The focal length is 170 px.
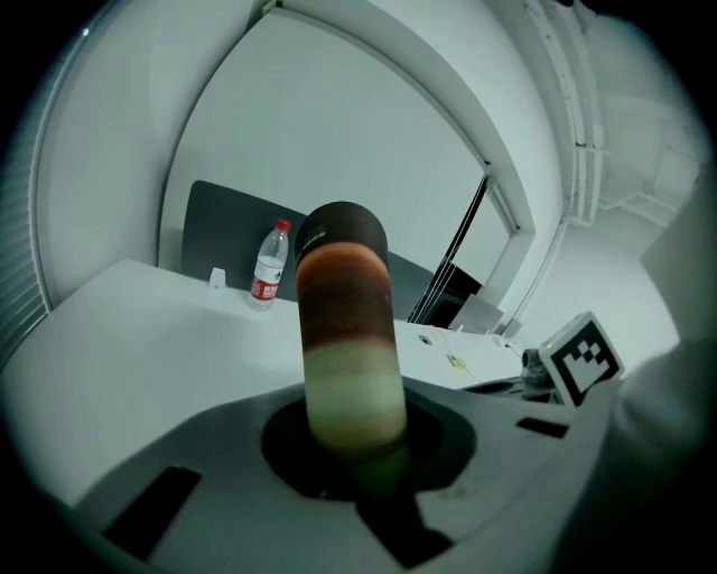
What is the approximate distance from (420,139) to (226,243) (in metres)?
0.803

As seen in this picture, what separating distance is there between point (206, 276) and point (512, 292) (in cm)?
207.9

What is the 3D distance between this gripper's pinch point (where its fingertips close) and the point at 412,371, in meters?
0.417

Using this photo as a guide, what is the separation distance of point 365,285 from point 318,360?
0.043 metres

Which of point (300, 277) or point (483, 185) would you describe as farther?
point (483, 185)

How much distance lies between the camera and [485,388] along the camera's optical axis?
0.543 ft

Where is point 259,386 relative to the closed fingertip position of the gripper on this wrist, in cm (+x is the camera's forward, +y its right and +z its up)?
(12.4, -18.0, -11.4)

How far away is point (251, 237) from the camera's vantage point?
359 millimetres

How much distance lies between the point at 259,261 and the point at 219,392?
275 millimetres

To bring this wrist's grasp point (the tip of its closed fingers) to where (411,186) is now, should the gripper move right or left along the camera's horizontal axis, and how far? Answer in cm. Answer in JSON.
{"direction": "right", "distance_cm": 20.6}

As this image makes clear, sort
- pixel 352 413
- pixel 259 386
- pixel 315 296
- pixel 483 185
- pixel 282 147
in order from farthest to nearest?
pixel 483 185
pixel 282 147
pixel 259 386
pixel 315 296
pixel 352 413

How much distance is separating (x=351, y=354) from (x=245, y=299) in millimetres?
448

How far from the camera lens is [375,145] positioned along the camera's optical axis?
1.678 ft

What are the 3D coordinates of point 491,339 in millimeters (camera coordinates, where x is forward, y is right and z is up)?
(1172, 1088, -435)

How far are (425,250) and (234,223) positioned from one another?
2.636ft

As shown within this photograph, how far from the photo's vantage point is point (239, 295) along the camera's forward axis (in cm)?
39.9

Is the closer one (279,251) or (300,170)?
(279,251)

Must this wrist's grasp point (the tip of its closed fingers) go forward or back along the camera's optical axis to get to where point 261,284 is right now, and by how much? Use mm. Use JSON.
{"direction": "forward", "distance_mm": 250}

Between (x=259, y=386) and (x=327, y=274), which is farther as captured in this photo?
(x=259, y=386)

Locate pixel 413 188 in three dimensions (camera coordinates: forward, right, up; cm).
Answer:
(64.8, 22.7, 42.6)

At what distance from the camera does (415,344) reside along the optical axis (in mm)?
597

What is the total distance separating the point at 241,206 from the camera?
0.318 meters

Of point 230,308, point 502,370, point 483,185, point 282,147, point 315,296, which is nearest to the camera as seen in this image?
point 315,296

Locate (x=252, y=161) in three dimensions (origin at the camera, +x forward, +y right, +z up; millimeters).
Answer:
(402, -343, 396)

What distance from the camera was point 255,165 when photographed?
0.411 meters

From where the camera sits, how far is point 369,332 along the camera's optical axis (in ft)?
0.254

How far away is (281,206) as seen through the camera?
35.6 cm
